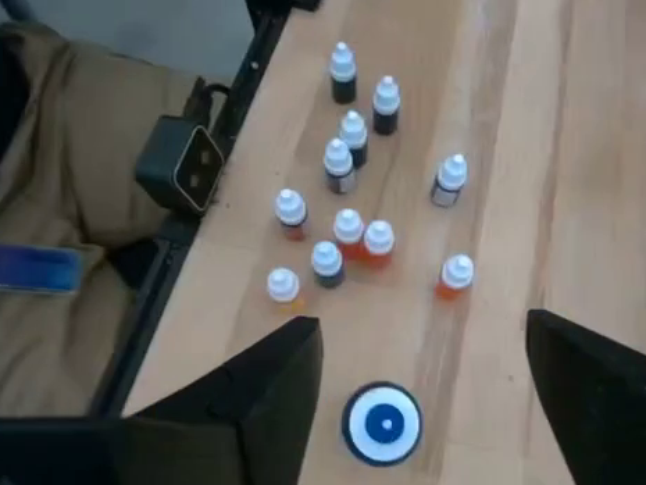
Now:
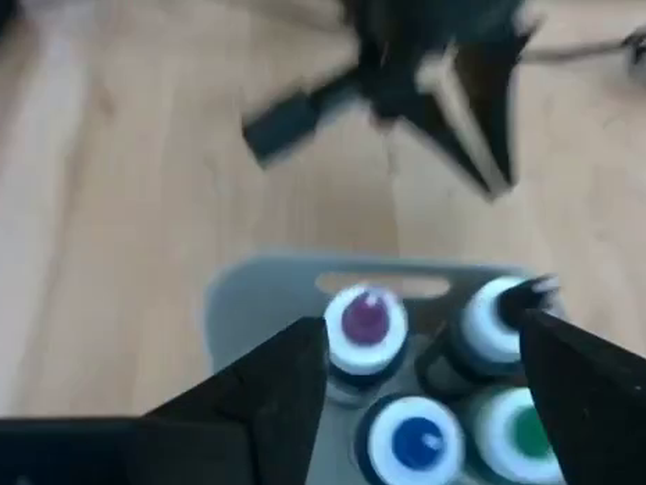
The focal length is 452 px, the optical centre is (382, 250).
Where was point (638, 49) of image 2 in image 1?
out of view
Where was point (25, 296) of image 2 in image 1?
[545, 97]
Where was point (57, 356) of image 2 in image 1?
[570, 138]
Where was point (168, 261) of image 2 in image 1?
[636, 99]
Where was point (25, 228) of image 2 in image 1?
[539, 55]
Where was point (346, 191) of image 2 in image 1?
out of view
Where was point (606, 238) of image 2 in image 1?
out of view
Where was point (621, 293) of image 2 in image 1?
out of view
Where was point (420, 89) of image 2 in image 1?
out of view
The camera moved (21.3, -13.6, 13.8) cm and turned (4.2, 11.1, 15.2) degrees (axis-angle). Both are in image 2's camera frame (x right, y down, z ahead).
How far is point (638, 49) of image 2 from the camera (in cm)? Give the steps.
In image 1: out of view, so can't triangulate
Depth: about 34.7 cm
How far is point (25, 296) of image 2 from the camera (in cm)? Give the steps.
In image 1: (545, 97)
Lens distortion: small
With the camera's turn undone = (545, 97) rotated by (-4.2, -11.1, -15.2) degrees = (412, 114)
Disparity in x = 412 - 25 = 387 px
Pixels from centre = 412 - 382 = 30 px
Depth = (focal length * move right - pixels from centre * move ahead) / disparity = (452 * 21.3 - 30 * 13.8) / 387 = (9627.6 - 414) / 387 = 9213.6 / 387 = 23.8 cm
